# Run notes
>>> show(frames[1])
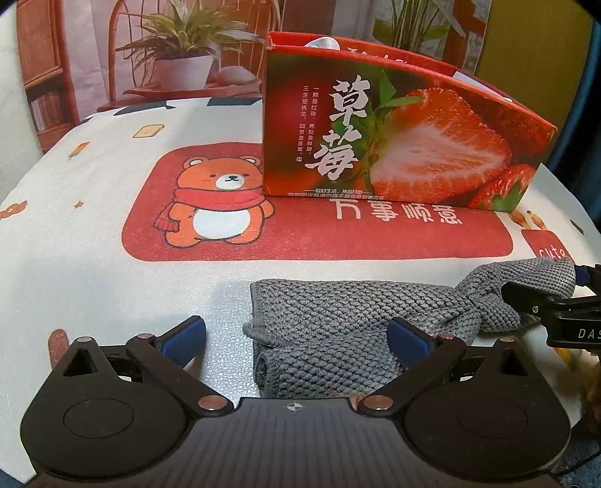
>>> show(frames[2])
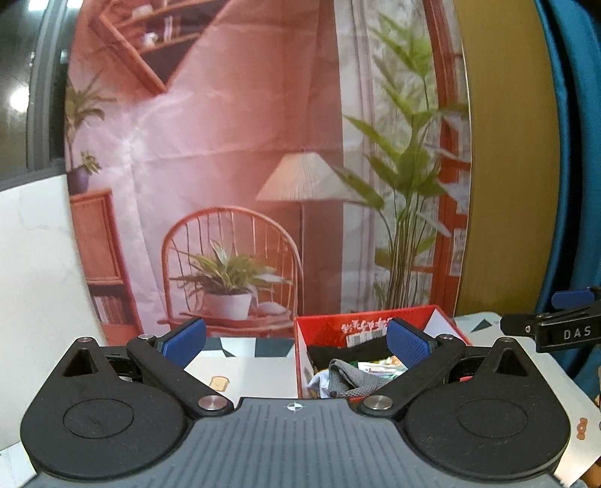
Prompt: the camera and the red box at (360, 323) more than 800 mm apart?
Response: no

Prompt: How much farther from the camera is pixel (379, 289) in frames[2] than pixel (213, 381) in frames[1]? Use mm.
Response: 665

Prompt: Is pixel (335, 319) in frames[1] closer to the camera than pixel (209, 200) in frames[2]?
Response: yes

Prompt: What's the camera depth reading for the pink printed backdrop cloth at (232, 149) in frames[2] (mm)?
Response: 666

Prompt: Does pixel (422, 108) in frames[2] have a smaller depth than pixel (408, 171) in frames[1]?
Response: no

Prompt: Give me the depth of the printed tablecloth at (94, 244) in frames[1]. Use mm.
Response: 191

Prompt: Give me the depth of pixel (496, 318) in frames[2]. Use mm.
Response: 670

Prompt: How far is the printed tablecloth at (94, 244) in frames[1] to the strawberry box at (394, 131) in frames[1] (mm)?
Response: 263

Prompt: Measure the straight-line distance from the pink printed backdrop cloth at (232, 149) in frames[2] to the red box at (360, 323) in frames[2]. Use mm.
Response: 511

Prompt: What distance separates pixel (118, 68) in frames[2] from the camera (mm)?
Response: 564

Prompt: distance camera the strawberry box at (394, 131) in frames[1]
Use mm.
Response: 199

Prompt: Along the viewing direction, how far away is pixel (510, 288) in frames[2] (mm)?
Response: 686

